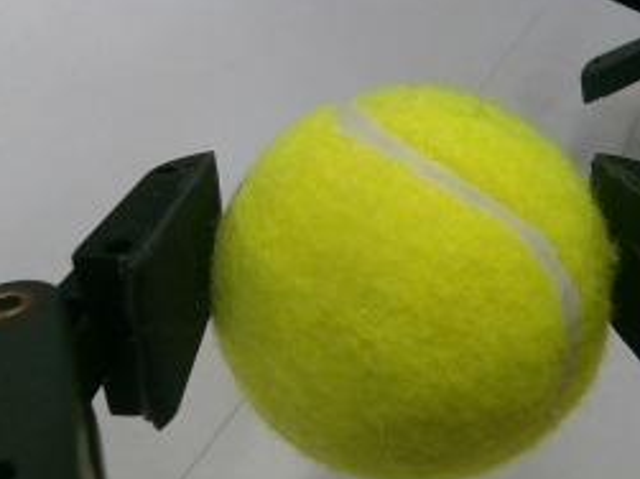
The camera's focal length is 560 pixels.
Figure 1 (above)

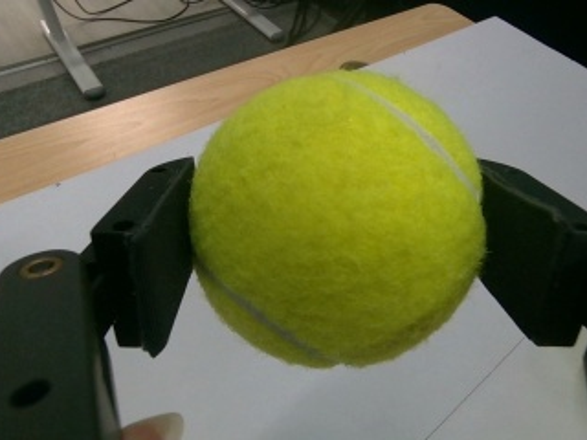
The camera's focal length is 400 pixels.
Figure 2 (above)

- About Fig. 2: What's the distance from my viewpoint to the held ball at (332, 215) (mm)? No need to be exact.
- 75mm.
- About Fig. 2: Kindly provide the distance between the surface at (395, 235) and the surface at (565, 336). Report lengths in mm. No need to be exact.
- 44mm.
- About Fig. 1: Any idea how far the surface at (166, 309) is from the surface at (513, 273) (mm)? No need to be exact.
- 52mm.
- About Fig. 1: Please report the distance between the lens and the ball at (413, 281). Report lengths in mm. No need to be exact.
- 77mm.
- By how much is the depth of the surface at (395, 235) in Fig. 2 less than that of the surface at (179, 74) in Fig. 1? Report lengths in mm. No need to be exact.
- 230mm.
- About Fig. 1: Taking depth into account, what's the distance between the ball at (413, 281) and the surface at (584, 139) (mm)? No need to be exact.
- 292mm.
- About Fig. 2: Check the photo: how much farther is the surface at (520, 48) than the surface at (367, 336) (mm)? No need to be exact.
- 442mm.
